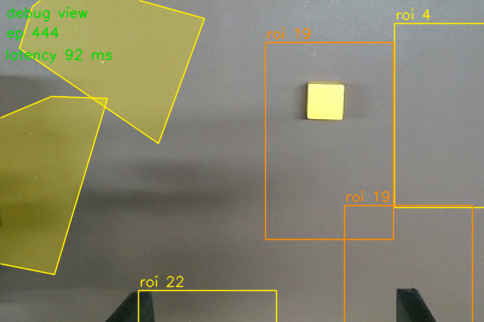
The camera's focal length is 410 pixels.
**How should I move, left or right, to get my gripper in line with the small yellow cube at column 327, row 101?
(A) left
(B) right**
(B) right

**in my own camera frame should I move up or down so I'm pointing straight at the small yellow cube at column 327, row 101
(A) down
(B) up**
(B) up

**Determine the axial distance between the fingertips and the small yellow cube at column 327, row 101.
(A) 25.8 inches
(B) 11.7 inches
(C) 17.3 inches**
(C) 17.3 inches

